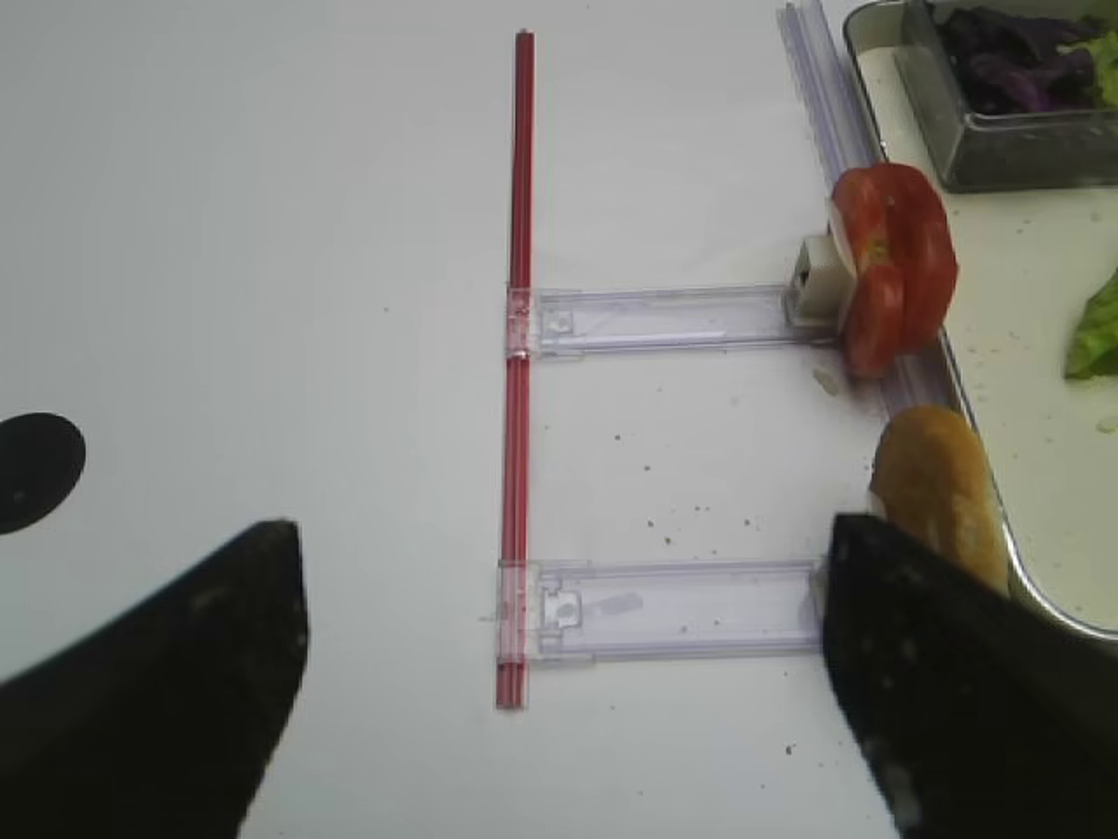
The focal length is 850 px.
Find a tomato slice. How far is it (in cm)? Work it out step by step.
Pixel: (876, 322)
Edge pixels: (873, 266), (873, 376)
Apparent size = 376 - 266 = 110 px
Actual size ~ 4.5 cm
Distance from the camera = focal length * actual size / apparent size = 850 * 4.5 / 110 = 34.8 cm
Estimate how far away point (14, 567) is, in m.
0.357
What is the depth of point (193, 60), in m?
0.540
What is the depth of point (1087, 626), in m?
0.304
